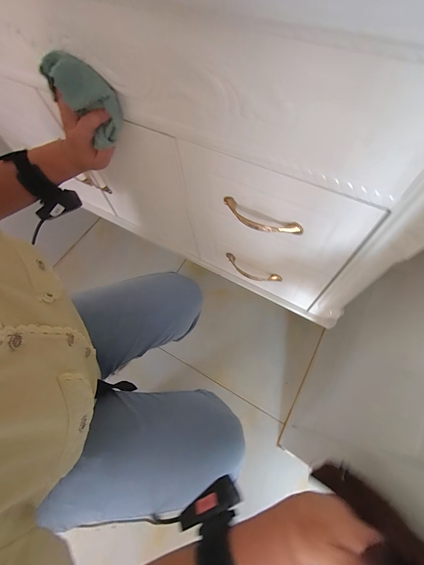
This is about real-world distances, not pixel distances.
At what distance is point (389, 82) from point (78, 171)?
1.350 ft

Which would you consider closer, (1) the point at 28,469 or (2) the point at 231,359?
(1) the point at 28,469

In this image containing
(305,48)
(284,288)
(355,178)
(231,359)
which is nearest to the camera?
(305,48)

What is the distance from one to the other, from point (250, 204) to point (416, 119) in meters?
0.188

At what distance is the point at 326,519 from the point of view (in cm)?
21.5

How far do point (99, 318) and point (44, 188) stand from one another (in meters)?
0.247

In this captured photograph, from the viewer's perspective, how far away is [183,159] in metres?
0.344

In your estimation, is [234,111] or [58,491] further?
[58,491]

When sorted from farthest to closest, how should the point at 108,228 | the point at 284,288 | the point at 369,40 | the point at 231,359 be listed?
the point at 108,228 → the point at 231,359 → the point at 284,288 → the point at 369,40

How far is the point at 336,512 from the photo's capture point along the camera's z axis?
216 millimetres

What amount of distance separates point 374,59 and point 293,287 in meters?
0.347

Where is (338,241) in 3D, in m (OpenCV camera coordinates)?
(0.157, -0.051, 0.318)

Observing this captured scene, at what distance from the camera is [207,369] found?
0.810 metres

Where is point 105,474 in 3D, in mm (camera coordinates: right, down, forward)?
(-154, 278, 372)

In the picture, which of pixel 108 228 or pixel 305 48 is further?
pixel 108 228

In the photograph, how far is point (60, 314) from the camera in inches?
12.12

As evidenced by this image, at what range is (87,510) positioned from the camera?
0.366 metres

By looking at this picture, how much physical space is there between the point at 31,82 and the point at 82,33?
185mm

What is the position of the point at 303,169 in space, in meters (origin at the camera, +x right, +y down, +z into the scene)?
(0.094, -0.116, 0.264)

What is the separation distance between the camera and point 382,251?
0.957 ft

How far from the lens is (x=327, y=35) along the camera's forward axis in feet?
0.547

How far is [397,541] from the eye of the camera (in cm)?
18.3

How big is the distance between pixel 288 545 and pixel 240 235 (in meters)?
0.365
